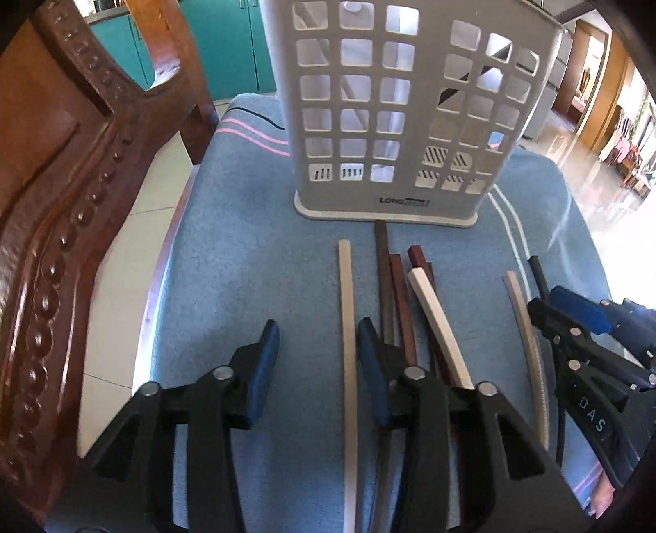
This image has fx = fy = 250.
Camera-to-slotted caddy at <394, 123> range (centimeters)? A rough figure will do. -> approximately 10 centimeters
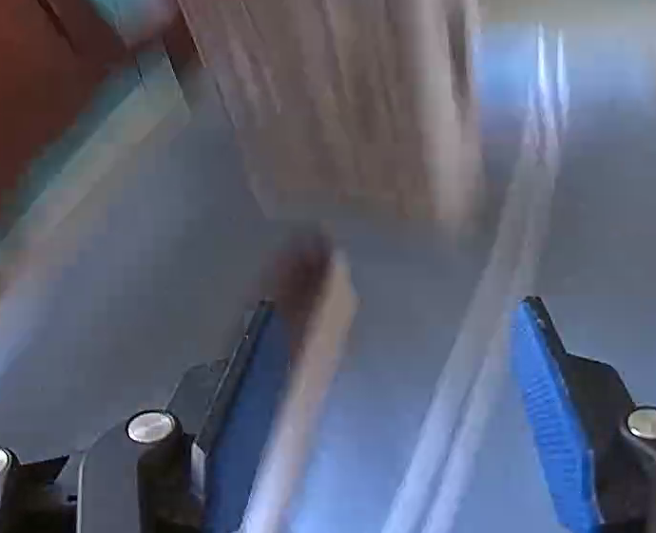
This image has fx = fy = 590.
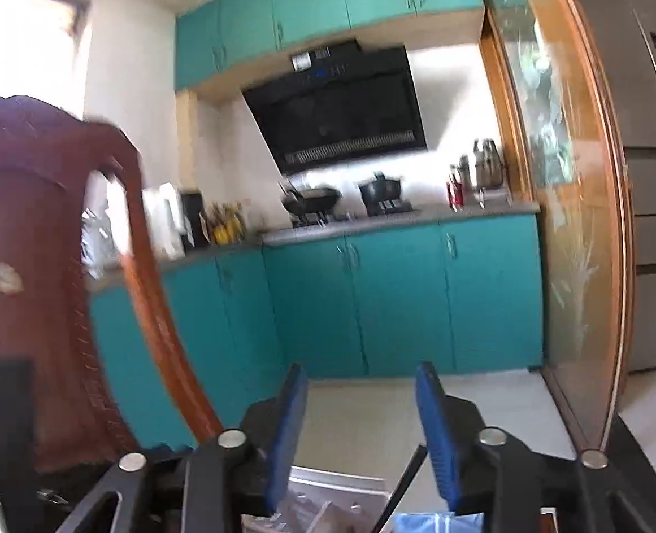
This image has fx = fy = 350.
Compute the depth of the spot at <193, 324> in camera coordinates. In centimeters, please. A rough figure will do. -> approximately 119 centimeters
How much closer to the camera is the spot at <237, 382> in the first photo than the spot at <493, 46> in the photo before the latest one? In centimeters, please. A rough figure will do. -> 28 centimeters
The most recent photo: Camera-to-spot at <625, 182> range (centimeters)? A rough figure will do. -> approximately 55 centimeters
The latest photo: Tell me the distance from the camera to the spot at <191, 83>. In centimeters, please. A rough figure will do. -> approximately 179 centimeters
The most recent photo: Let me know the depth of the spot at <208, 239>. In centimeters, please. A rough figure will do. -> approximately 154 centimeters
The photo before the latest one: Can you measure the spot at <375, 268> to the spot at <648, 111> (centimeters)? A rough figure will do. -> approximately 17 centimeters
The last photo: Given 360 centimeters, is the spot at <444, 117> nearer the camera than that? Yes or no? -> yes
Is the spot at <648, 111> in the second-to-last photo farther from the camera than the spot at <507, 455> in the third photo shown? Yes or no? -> yes
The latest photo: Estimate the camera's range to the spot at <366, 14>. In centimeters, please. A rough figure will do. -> approximately 143 centimeters
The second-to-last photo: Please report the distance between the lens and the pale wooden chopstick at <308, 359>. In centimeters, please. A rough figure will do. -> approximately 25 centimeters
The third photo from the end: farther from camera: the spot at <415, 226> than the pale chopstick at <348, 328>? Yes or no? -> yes
